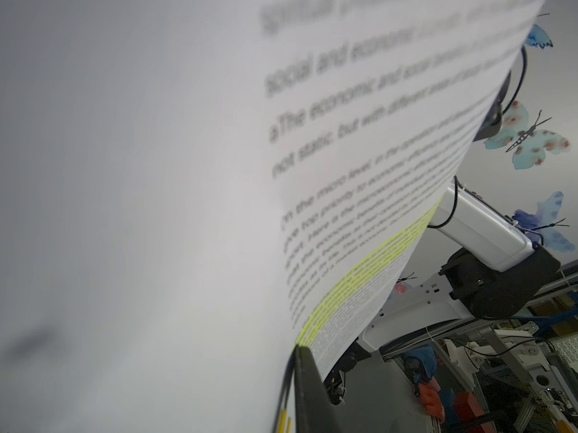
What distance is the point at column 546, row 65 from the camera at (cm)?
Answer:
Its depth is about 54.7 cm.
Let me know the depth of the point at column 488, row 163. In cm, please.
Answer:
Roughly 62.0 cm.
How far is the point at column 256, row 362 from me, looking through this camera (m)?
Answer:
It's about 0.074 m away.
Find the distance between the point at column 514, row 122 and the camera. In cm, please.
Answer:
The point at column 514, row 122 sits about 58.4 cm away.
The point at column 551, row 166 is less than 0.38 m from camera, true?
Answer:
No
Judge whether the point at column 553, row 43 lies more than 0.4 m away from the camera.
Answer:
Yes
